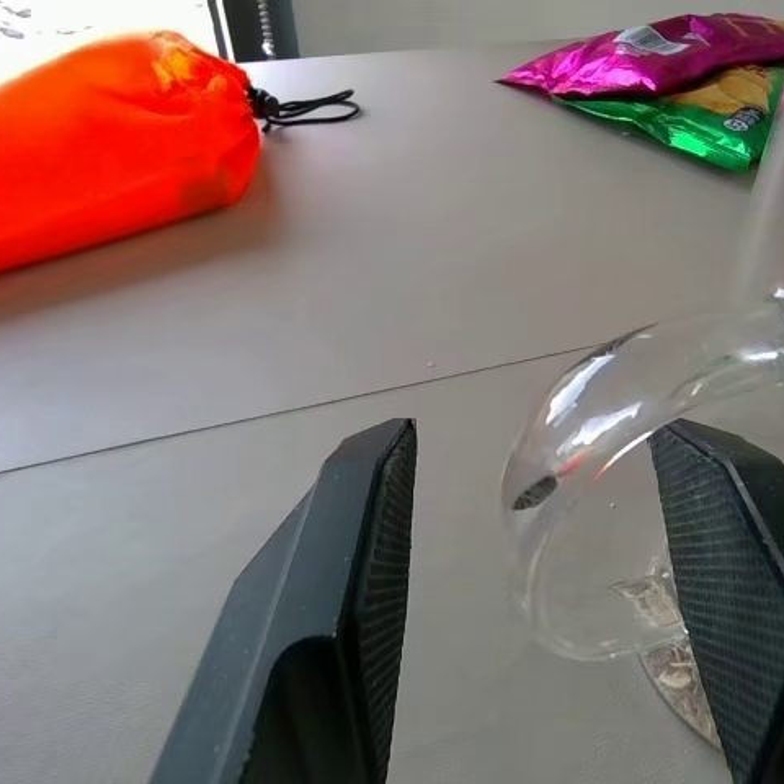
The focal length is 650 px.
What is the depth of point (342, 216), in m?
0.304
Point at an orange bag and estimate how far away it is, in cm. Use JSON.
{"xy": [128, 134], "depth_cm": 26.5}
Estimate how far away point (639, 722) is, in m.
0.128
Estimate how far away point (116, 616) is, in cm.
14.6
